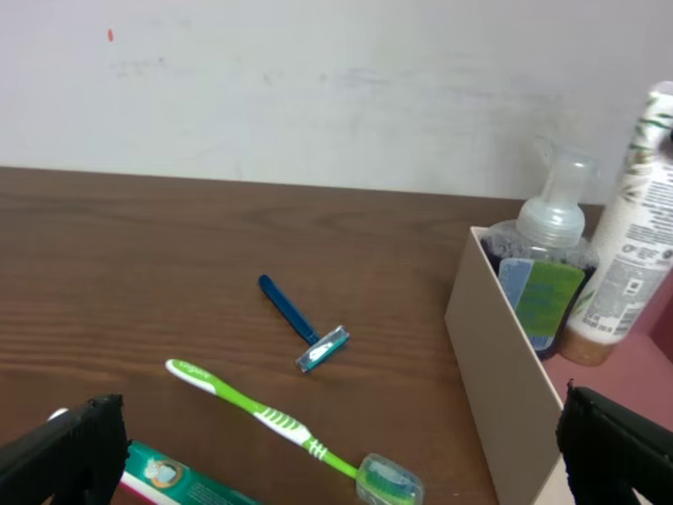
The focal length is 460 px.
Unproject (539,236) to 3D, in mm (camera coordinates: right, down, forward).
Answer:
(135, -11, 304)

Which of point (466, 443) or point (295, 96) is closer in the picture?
point (466, 443)

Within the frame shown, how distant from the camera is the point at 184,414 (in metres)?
0.286

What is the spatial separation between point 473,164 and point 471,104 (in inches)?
3.26

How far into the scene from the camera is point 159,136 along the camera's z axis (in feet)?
1.867

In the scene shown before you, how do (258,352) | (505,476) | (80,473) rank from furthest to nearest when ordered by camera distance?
(258,352)
(505,476)
(80,473)

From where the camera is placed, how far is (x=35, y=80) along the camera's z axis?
525 millimetres

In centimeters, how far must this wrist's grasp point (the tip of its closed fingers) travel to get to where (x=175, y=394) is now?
23.7

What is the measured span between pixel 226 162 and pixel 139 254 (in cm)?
20.4

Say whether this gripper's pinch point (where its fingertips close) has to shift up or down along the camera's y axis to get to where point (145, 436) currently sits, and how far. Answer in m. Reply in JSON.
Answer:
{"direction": "down", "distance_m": 0.076}

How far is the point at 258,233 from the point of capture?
1.619ft

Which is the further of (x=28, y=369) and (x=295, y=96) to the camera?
(x=295, y=96)

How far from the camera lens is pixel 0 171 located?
1.834 feet

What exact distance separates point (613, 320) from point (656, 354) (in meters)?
0.091

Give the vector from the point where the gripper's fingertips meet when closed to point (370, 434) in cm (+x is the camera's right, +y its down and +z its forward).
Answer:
(2.3, 8.1, 19.3)

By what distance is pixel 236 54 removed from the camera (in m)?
0.525

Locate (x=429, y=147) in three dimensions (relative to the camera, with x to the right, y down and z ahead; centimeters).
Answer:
(12.3, -13.8, 60.2)

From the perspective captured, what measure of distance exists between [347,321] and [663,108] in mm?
263

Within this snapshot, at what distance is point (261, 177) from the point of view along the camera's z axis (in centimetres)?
60.8

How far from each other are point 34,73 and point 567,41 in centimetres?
62.8

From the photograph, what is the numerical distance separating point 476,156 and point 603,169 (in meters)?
0.190

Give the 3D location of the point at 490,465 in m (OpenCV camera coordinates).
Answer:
(0.093, 0.128, 0.273)

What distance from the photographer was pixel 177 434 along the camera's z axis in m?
0.274

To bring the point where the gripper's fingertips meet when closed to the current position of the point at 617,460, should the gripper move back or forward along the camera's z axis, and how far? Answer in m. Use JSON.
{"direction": "back", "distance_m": 0.018}

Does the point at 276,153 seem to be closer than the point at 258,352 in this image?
No

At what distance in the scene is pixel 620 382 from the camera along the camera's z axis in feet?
1.157

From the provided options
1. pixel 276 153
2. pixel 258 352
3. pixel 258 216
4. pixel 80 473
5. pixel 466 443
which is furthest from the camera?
pixel 276 153
